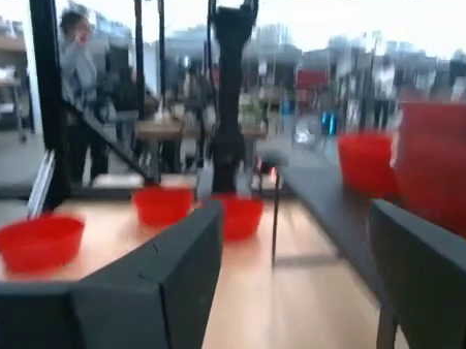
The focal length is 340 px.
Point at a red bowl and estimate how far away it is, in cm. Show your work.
Location: (172, 208)
Edge pixels: (135, 206), (191, 206)
Size in the image = 191 - 135 = 56 px
True size ≈ 10.8 cm
Distance from the camera = focal length · true size / size in the image = 340 · 10.8 / 56 = 65.6 cm
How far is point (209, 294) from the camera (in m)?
0.089
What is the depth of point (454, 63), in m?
3.383
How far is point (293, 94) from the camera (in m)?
4.204
